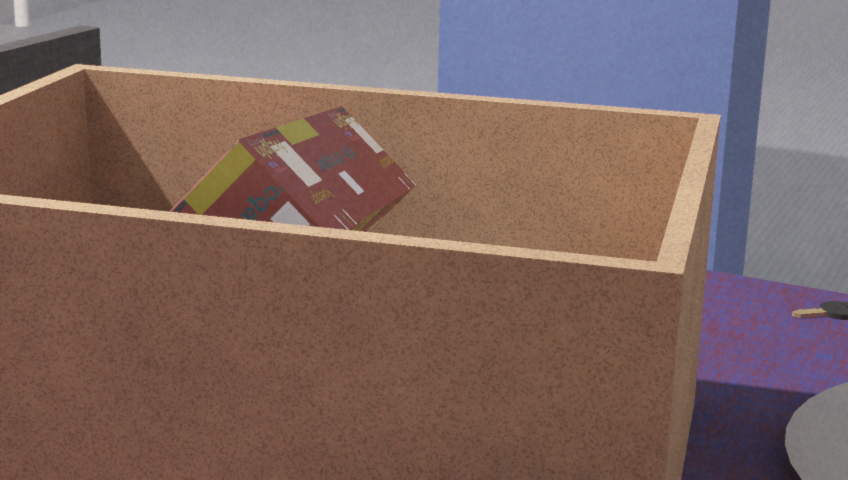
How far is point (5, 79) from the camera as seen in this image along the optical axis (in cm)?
113.4

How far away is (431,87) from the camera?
441.4cm

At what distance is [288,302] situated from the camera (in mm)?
576

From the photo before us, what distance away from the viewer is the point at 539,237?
0.81 meters

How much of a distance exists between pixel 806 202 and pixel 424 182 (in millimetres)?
2693

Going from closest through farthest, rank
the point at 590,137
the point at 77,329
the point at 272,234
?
the point at 272,234
the point at 77,329
the point at 590,137

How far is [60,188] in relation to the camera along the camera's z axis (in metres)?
0.83

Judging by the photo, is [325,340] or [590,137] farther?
[590,137]

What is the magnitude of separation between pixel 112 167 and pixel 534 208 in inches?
10.12

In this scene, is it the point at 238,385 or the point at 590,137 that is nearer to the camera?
the point at 238,385

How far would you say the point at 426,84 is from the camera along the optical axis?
4.45 metres

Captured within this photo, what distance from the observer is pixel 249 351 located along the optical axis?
0.59 metres

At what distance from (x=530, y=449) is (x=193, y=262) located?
0.510 ft

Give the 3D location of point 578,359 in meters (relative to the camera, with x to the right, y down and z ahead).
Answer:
(0.060, 0.046, 0.552)

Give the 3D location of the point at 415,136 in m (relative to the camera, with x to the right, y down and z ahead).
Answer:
(-0.005, -0.058, 0.805)

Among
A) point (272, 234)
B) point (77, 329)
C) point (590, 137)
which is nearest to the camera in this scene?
point (272, 234)

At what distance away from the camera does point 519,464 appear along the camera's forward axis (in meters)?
0.57

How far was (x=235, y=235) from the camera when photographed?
0.57 m

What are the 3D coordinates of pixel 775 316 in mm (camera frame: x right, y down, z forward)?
(235, 51, 955)

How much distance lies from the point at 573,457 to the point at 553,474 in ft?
0.04

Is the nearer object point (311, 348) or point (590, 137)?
point (311, 348)

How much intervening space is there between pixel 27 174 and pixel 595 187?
0.31 m

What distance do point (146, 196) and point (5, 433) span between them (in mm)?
255
